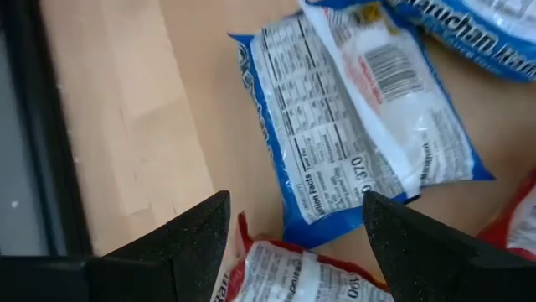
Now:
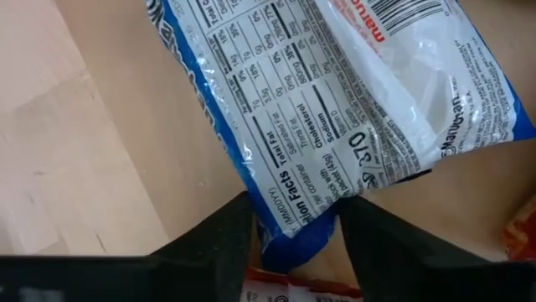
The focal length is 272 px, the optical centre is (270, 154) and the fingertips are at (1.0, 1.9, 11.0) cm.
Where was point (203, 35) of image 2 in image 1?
[272, 85]
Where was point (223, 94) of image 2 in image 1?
[278, 121]
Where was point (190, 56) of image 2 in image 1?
[261, 96]
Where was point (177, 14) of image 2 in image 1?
[258, 70]
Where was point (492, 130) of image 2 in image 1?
[455, 169]
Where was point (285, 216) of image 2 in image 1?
[304, 204]
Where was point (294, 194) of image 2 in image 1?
[313, 190]
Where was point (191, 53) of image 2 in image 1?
[262, 94]
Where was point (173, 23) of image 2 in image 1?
[254, 74]
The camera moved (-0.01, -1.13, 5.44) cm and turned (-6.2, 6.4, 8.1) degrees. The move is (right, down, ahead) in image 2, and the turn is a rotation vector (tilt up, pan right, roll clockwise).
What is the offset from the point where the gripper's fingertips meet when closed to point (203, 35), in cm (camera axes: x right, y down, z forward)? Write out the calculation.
Same point in image 1: (272, 85)
Lens distortion: small
Corrected for the turn = (272, 85) rotated by (6.2, -6.4, -8.1) degrees = (229, 55)
Disparity in x = 229 - 203 = 26 px
Pixels from centre = 229 - 270 = -41 px
Depth = (focal length · move right - pixels from centre · move ahead) / disparity = (272 · (-0.01) - (-41) · 5.44) / 26 = (-2.72 - (-223.04)) / 26 = 220.32 / 26 = 8.5 cm
Right of the camera = (x - centre x) · depth / focal length = (203 - 270) · 8.5 / 272 = -2.1 cm
Down from the camera = (y - centre y) · depth / focal length = (35 - 154) · 8.5 / 272 = -3.7 cm
From the fingertips = (right, down, depth) - fingertips = (-2.1, -3.7, 8.5) - (1.0, 1.9, 11.0) = (-3.1, -5.6, -2.5) cm
Would the fingertips close on that exact spot? no
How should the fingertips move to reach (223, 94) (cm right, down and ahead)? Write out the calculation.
Same point in image 1: (278, 121)
Lens distortion: small
Corrected for the turn = (278, 121) rotated by (6.2, -6.4, -8.1) degrees = (241, 92)
Disparity in x = 241 - 223 = 18 px
Pixels from centre = 241 - 270 = -29 px
Depth = (focal length · move right - pixels from centre · move ahead) / disparity = (272 · (-0.01) - (-29) · 5.44) / 18 = (-2.72 - (-157.76)) / 18 = 155.04 / 18 = 8.6 cm
Right of the camera = (x - centre x) · depth / focal length = (223 - 270) · 8.6 / 272 = -1.5 cm
Down from the camera = (y - centre y) · depth / focal length = (94 - 154) · 8.6 / 272 = -1.9 cm
From the fingertips = (right, down, depth) - fingertips = (-1.5, -1.9, 8.6) - (1.0, 1.9, 11.0) = (-2.5, -3.8, -2.4) cm
Would the fingertips close on that exact spot? no
